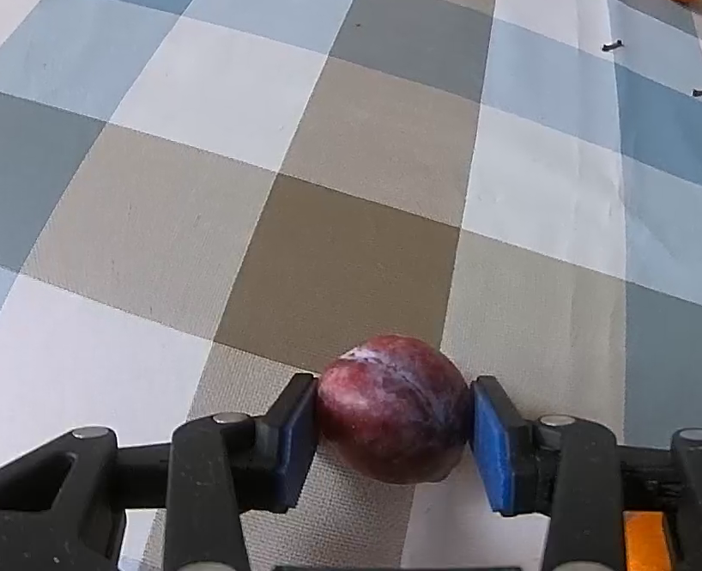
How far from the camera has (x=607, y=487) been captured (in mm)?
79

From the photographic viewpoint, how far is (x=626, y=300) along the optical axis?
0.686 feet

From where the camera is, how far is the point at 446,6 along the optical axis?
0.271 meters

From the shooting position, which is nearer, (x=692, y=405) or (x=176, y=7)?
(x=692, y=405)

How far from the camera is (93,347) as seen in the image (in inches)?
6.59

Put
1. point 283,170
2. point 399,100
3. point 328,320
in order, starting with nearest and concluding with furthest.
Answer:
point 328,320 < point 283,170 < point 399,100

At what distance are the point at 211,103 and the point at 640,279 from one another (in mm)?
166

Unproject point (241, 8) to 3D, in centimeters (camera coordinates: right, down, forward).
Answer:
(-4.7, -11.3, 24.5)

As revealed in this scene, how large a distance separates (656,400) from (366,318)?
100 millimetres

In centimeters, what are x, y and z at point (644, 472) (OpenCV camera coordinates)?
(4.6, 3.1, 9.2)

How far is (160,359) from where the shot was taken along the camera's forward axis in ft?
0.558

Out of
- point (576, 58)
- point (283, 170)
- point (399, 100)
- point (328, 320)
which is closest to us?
point (328, 320)

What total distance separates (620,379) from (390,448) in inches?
3.82

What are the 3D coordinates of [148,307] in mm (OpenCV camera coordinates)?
(-58, 7, 176)

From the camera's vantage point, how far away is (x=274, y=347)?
0.585 ft

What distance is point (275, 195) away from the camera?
203mm

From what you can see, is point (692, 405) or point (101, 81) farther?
point (101, 81)

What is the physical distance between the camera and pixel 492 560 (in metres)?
0.159

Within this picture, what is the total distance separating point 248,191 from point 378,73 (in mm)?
78

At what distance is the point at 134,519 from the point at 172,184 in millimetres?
104

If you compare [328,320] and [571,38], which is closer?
[328,320]

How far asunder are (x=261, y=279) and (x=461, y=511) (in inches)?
3.42

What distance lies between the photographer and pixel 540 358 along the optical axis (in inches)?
7.54
